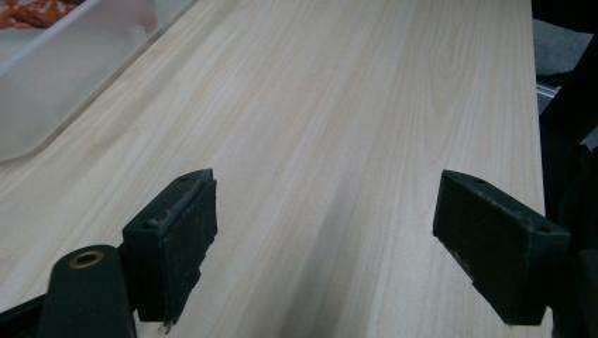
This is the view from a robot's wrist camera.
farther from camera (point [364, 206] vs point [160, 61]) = point [160, 61]
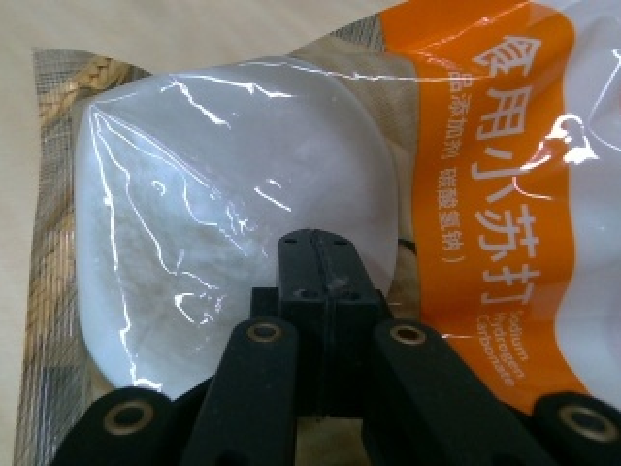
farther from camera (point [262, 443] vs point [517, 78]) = point [517, 78]
